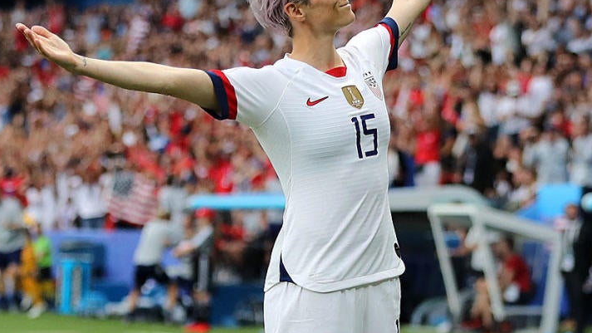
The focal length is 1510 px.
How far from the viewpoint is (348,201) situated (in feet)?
16.3

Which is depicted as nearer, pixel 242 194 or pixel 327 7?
pixel 327 7

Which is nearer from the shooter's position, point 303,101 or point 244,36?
point 303,101

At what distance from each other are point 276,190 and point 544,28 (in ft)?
16.8

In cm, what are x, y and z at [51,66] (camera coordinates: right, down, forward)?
(-597, -245, 3672)

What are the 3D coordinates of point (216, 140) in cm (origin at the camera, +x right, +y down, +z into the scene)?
(-140, -45, 2649)

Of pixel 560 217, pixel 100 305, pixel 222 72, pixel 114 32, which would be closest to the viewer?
pixel 222 72

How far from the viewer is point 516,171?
819 inches

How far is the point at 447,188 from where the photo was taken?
18.7 m

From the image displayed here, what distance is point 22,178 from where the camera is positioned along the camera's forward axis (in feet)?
93.2

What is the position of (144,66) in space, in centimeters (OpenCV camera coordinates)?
(-49, -33, 488)

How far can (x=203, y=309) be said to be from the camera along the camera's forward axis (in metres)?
21.1

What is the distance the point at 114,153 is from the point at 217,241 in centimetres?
546

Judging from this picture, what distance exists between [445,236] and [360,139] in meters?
16.6

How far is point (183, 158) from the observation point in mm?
26248

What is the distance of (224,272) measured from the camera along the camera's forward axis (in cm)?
2360

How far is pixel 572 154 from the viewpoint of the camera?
812 inches

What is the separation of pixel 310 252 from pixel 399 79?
802 inches

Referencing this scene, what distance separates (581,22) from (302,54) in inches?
762

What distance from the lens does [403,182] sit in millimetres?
21582

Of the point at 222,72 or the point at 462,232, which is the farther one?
the point at 462,232

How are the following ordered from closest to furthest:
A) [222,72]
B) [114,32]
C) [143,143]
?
[222,72] → [143,143] → [114,32]

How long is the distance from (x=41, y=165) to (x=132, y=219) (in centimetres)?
452
